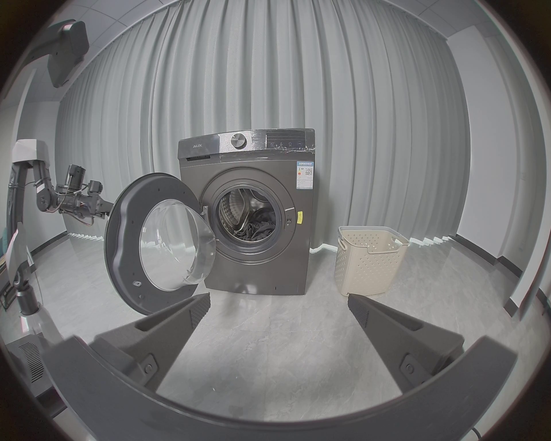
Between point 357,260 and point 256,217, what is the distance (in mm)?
641

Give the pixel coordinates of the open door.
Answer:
(155, 240)

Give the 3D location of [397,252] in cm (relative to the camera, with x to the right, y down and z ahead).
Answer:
(64.4, 17.3, 63.8)

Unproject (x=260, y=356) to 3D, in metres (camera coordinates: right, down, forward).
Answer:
(-0.060, 0.561, 0.474)

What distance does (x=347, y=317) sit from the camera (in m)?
0.631

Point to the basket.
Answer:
(366, 258)

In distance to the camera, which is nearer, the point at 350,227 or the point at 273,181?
the point at 273,181

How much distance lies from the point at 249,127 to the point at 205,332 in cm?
132.0

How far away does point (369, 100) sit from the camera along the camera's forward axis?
0.842 m

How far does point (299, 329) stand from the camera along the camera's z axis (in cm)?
59.7

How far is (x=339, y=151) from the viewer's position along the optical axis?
3.406 ft

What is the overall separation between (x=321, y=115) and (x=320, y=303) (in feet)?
4.036

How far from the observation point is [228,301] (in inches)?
30.00

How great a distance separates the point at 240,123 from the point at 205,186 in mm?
646

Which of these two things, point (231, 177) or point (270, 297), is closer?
point (231, 177)

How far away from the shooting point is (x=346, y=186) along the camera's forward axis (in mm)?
1118

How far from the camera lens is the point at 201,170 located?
0.584 m

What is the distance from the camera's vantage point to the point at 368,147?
0.991 metres
